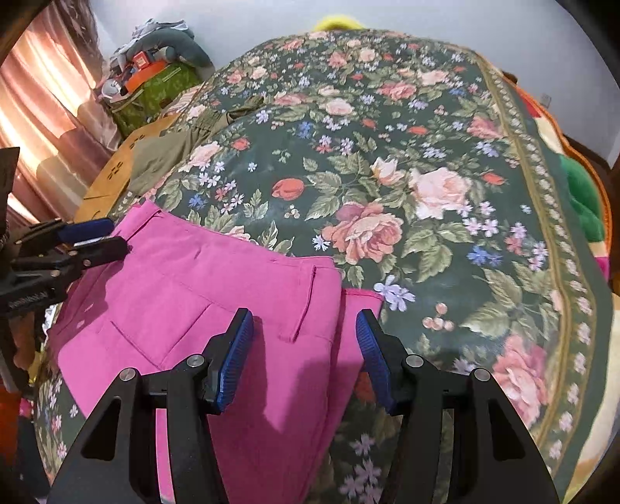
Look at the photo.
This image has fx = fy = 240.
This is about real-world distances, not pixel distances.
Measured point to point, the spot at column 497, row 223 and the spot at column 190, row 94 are 1104 mm apart.
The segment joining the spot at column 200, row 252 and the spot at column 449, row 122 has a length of 314 mm.
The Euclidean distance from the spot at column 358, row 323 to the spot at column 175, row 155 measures 451 mm.
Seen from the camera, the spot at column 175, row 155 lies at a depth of 388 mm.
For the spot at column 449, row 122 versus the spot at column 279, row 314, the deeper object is the spot at column 449, row 122.
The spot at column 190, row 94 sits 758 mm from the camera.
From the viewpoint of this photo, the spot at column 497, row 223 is 136 mm away.
